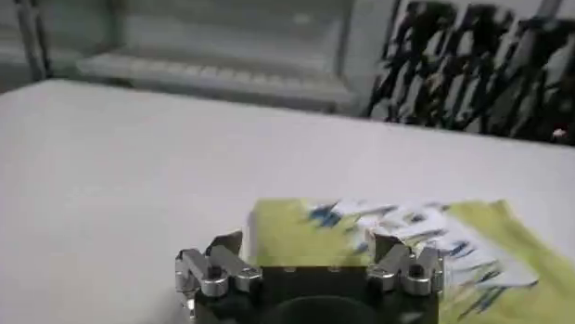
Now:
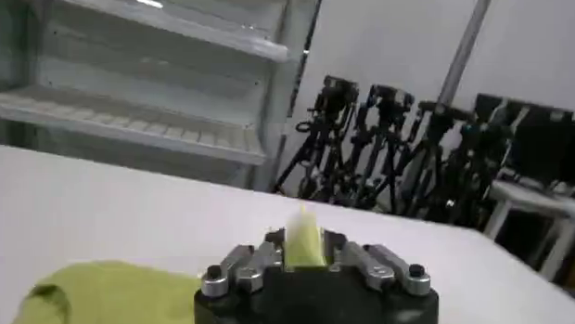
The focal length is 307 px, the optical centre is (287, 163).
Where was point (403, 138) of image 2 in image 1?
[497, 66]
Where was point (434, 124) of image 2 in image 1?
[538, 45]
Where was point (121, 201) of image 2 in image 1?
[270, 134]
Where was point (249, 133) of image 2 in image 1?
[329, 74]
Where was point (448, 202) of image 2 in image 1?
[556, 132]
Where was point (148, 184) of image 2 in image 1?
[282, 119]
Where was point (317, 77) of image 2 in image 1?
hidden
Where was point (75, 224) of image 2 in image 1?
[248, 153]
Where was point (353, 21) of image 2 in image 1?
out of view
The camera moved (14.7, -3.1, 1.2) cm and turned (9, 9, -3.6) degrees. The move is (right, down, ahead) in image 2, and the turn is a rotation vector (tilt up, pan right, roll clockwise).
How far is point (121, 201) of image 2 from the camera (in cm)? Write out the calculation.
In image 1: (270, 134)
Lens distortion: small
With the camera's turn undone = (270, 134) rotated by (-9, -9, 3.6) degrees = (221, 180)
Disparity in x = 221 − 121 = 100 px
Pixels from centre = 221 − 287 = -66 px
Depth = (focal length × move right − pixels from centre × move ahead) ÷ disparity = (307 × 14.7 − (-66) × 1.2) ÷ 100 = (4512.9 − (-79.2)) ÷ 100 = 4592.1 ÷ 100 = 45.9 cm
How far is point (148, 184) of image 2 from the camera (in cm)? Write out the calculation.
In image 1: (282, 119)
Lens distortion: small
With the camera's turn undone = (282, 119) rotated by (-9, -9, 3.6) degrees = (235, 166)
Disparity in x = 235 − 148 = 87 px
Pixels from centre = 235 − 287 = -52 px
Depth = (focal length × move right − pixels from centre × move ahead) ÷ disparity = (307 × 14.7 − (-52) × 1.2) ÷ 87 = (4512.9 − (-62.4)) ÷ 87 = 4575.3 ÷ 87 = 52.6 cm
